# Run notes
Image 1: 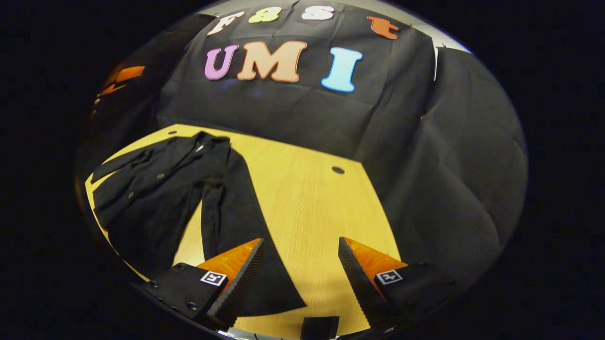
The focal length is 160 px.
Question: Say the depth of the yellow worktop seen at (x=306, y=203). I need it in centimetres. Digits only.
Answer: 37.9

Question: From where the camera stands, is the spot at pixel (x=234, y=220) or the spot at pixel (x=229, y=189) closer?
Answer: spot at pixel (x=234, y=220)

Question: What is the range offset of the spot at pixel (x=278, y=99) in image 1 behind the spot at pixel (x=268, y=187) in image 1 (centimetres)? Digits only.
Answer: 27.9

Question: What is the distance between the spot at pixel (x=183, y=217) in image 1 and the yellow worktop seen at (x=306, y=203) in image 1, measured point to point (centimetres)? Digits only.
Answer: 29.8

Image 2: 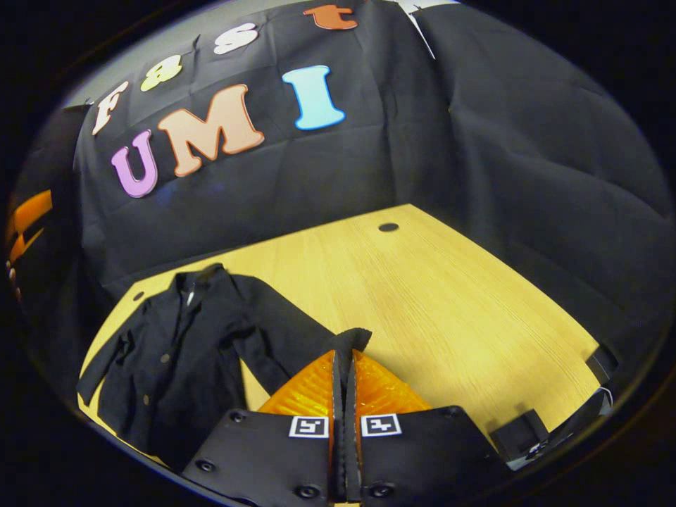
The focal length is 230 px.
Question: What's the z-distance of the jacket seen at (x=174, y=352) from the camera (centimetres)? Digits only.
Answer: 30.3

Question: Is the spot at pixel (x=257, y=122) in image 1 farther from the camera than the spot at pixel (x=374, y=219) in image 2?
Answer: yes

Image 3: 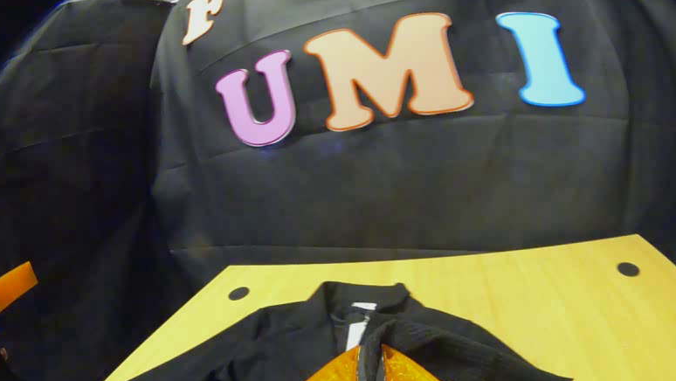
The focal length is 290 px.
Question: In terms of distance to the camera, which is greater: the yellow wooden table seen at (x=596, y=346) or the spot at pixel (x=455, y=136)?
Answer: spot at pixel (x=455, y=136)

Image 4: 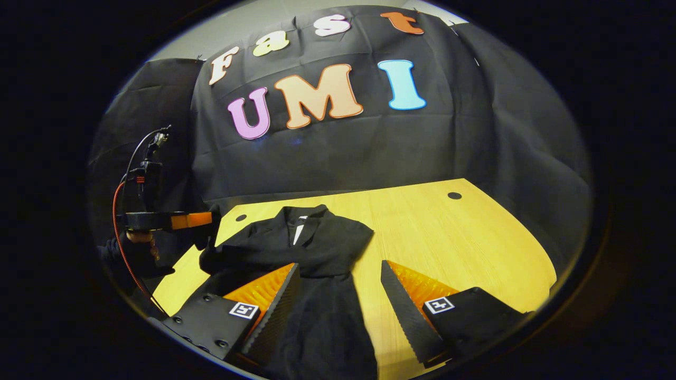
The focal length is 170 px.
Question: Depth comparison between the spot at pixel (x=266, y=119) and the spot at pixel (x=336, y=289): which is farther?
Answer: spot at pixel (x=266, y=119)

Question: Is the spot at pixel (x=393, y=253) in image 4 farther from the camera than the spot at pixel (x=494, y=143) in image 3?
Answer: no

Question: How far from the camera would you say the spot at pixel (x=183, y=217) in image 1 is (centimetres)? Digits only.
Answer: 26.1

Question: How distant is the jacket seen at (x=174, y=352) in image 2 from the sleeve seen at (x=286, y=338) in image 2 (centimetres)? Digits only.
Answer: 23.1

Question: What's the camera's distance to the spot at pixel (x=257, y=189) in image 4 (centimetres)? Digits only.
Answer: 91.7

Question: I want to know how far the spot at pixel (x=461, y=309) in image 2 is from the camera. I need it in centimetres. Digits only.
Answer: 29.6

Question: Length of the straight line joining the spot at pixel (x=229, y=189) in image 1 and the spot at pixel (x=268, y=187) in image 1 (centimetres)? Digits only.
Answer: 10.5

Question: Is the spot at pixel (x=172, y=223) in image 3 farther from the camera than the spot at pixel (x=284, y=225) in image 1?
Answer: yes

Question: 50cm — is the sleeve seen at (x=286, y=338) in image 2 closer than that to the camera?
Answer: yes

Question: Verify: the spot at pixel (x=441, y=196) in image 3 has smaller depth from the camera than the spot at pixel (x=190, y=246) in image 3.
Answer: yes

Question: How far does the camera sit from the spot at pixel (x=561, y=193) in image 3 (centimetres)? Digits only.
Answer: 53.6

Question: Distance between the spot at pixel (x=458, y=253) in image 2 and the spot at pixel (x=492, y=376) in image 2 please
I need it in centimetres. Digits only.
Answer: 29.1

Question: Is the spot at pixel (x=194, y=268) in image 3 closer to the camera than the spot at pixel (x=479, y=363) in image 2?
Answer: no

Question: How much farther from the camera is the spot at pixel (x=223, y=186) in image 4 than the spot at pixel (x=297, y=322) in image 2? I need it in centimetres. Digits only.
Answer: 60.9

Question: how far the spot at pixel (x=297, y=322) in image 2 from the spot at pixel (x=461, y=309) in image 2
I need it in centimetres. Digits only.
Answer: 25.0

